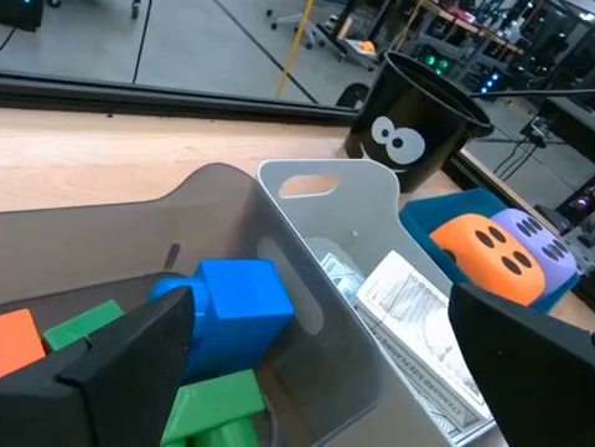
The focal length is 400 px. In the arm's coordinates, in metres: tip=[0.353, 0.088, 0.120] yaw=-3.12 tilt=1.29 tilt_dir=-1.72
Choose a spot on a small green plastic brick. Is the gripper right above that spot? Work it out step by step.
Small green plastic brick: pixel (217, 401)
Where the gripper would land: (198, 429)
Gap right in the picture ≈ 0.006 m
Gap up in the picture ≈ 0.013 m
Picture right, in the arm's axes = (cos(yaw), sin(yaw)) = (cos(-3.12), sin(-3.12)) = (-1.000, -0.022)
Picture up, in the arm's axes = (-sin(yaw), cos(yaw)) = (0.022, -1.000)
Move = gap right × picture right + gap up × picture up = 0.006 × (-1.000, -0.022) + 0.013 × (0.022, -1.000) = (-0.006, -0.013) m
Goal = tip + move = (0.353, 0.088) + (-0.006, -0.013) = (0.347, 0.075) m
Distance to move = √((-0.006)² + (-0.013)²) = 0.014 m
Lined up (within 0.02 m)? 0.014 < 0.02, so yes
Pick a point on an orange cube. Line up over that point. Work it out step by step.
Orange cube: pixel (481, 247)
Where the gripper would land: (198, 429)
Gap right in the picture ≈ 0.168 m
Gap up in the picture ≈ 0.141 m
Picture right, in the arm's axes = (cos(yaw), sin(yaw)) = (cos(-3.12), sin(-3.12)) = (-1.000, -0.022)
Picture up, in the arm's axes = (-sin(yaw), cos(yaw)) = (0.022, -1.000)
Move = gap right × picture right + gap up × picture up = 0.168 × (-1.000, -0.022) + 0.141 × (0.022, -1.000) = (-0.165, -0.145) m
Goal = tip + move = (0.353, 0.088) + (-0.165, -0.145) = (0.188, -0.057) m
Distance to move = √((-0.165)² + (-0.145)²) = 0.220 m
Lined up to begin with (within 0.02 m)? 0.220 ≥ 0.02, so no
